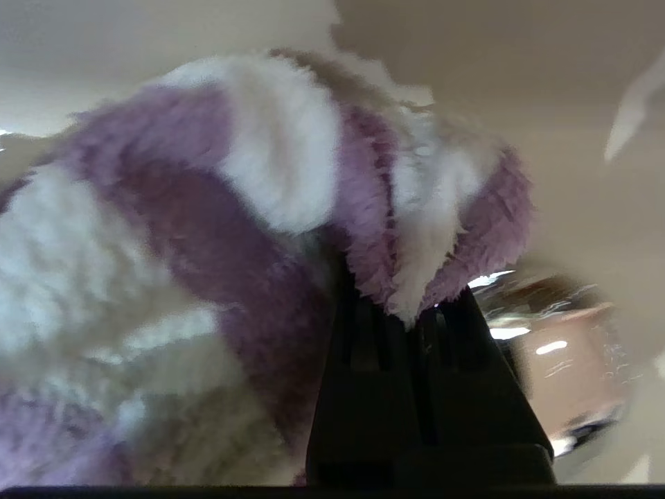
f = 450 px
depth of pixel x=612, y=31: 0.12 m.
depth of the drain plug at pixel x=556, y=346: 0.14 m.
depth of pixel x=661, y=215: 0.13 m.
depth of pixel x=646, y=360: 0.14 m.
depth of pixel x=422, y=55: 0.12 m.
